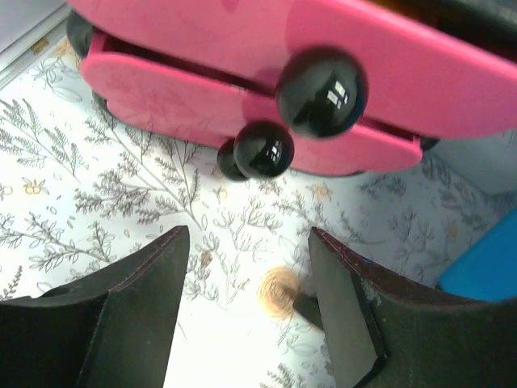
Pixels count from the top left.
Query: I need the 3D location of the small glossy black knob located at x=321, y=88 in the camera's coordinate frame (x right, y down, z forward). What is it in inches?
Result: (0.8, -1.3, 3.8)
